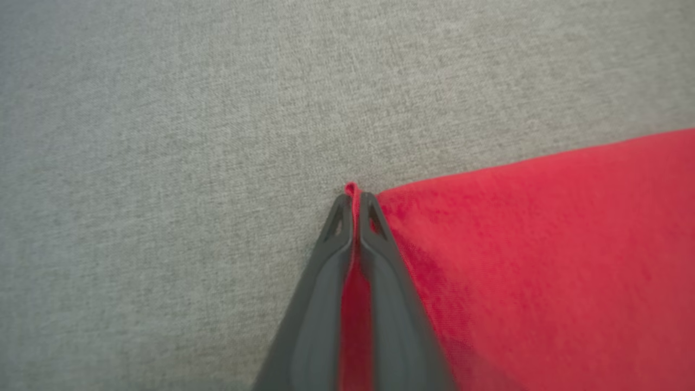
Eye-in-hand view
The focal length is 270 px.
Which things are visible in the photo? The photo shows a piece of cloth, a pair of gripper fingers and a textured surface behind them.
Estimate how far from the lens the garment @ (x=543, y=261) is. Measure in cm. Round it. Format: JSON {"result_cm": 8}
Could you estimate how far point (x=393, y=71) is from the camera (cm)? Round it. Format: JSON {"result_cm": 11}
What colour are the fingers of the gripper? The fingers of the gripper are dark grey.
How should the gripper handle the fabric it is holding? It should keep a gentle but firm pinch on the fabric and move slowly so that the material does not slip or snag.
